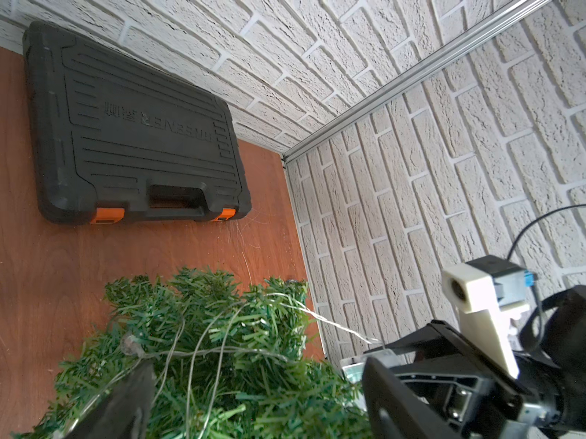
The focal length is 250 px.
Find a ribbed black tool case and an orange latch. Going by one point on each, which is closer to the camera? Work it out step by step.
Ribbed black tool case: pixel (135, 139), depth ~ 39.9 cm
Orange latch: pixel (108, 215), depth ~ 35.6 cm
Compare the depths: 35.6 < 39.9
Closer to the camera: orange latch
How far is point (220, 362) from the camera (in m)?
0.153
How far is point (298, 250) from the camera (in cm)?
76.5
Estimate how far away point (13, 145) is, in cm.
34.8
